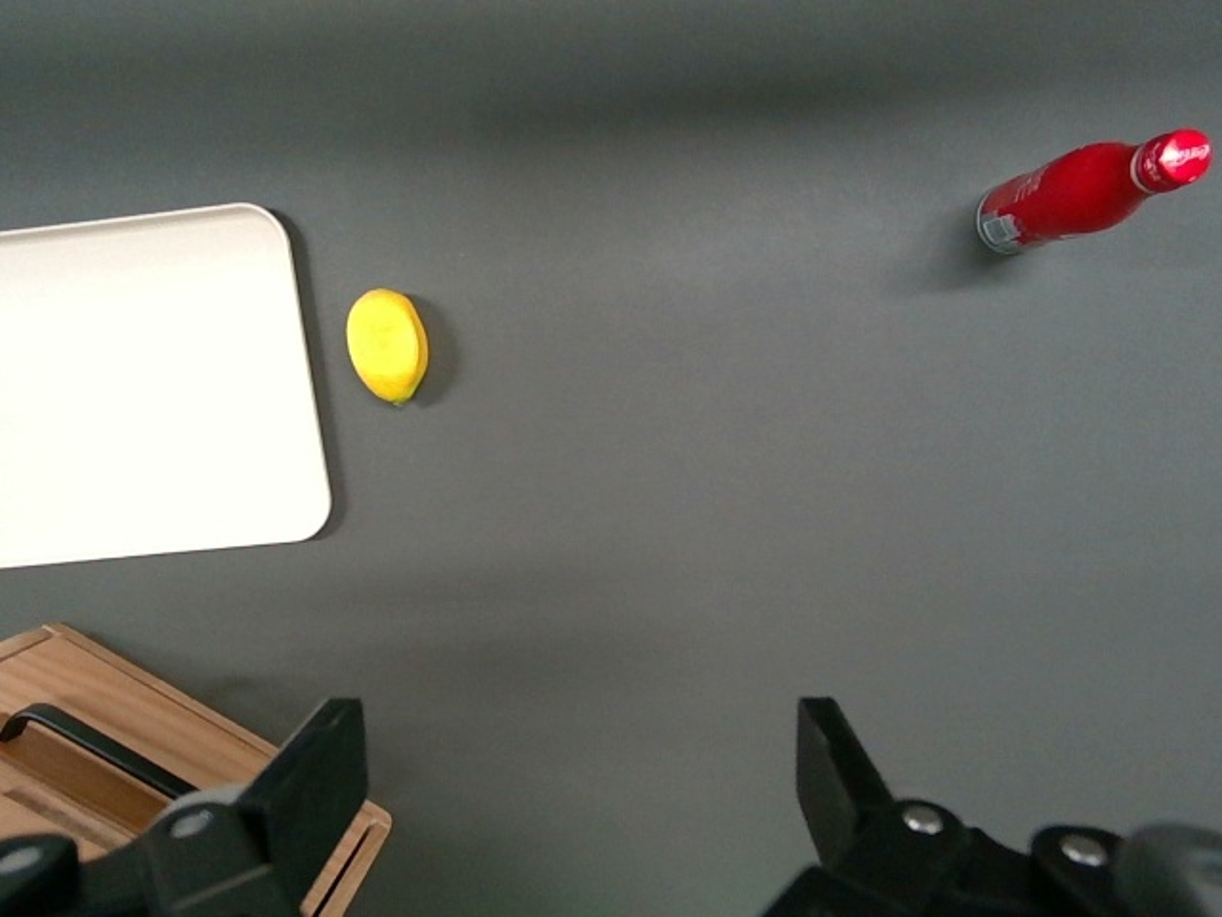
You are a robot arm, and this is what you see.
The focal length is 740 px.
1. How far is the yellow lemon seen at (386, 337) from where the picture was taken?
roughly 21.4 in
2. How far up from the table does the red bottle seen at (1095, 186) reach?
roughly 7.5 in
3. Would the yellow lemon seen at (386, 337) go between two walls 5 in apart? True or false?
true
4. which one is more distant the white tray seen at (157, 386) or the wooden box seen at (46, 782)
the white tray
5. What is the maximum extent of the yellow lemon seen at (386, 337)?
roughly 3.2 in
